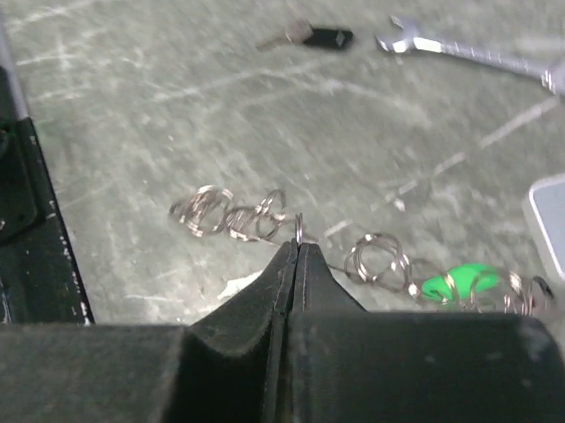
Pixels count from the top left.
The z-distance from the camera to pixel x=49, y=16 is 48.2cm.
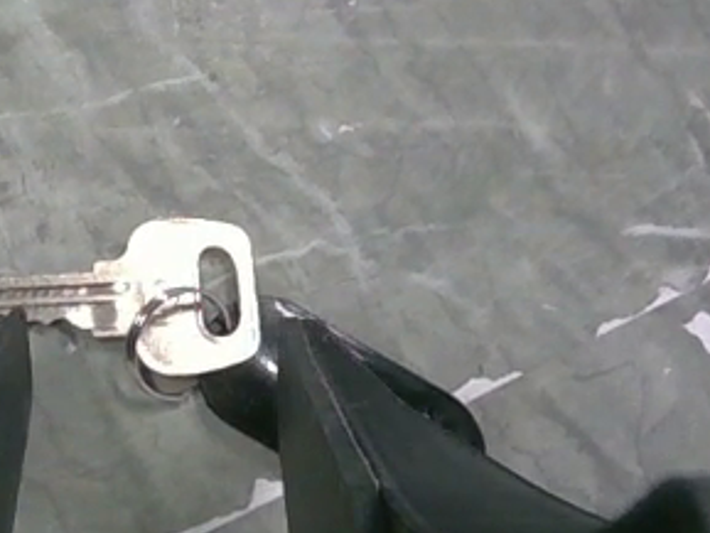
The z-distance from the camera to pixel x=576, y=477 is 18.5cm.
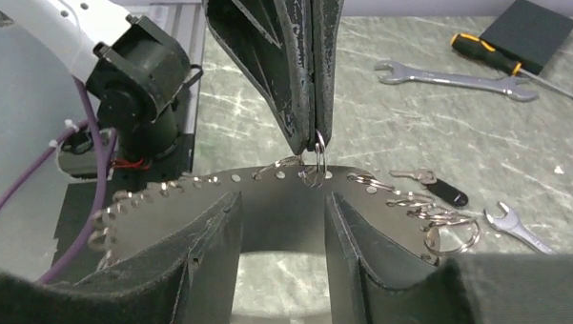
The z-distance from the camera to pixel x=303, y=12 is 14.0cm.
